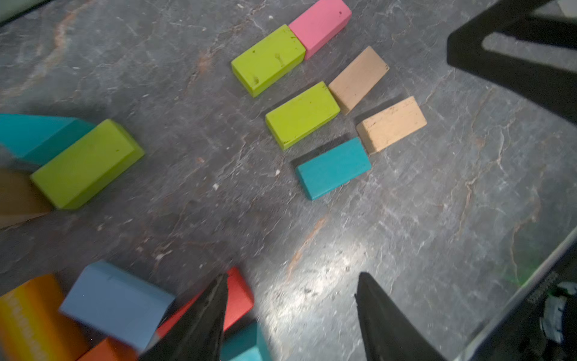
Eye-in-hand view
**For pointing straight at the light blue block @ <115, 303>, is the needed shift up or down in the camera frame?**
down

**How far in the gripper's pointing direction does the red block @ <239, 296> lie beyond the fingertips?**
3.0 centimetres

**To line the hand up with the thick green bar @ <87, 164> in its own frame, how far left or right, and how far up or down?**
left: 14.2 centimetres; up: 3.1 centimetres

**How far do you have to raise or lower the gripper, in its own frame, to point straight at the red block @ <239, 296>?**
down: 5.0 centimetres

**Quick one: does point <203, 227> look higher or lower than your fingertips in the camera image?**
higher

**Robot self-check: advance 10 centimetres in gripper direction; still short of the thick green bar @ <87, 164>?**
no

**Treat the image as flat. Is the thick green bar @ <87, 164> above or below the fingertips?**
above

